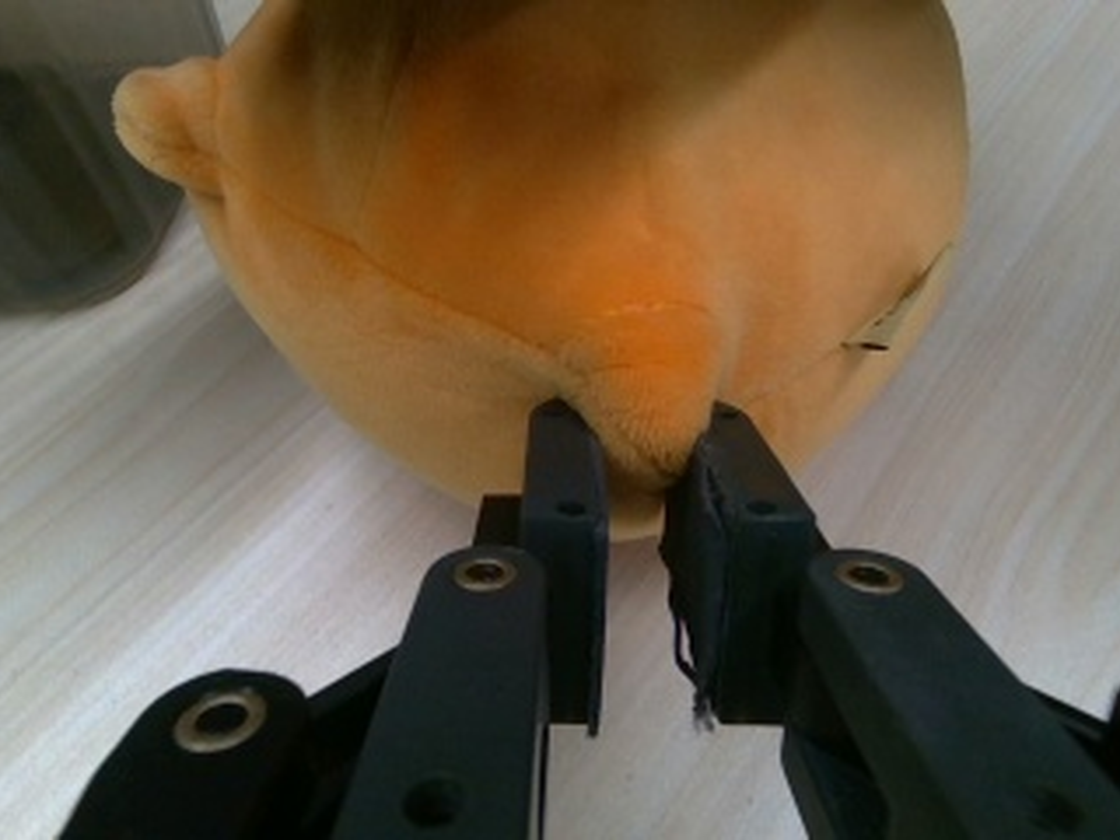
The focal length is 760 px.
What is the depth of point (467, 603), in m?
0.067
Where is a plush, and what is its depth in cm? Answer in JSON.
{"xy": [596, 201], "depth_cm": 11.4}
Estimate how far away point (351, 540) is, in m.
0.168
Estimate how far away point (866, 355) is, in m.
0.125
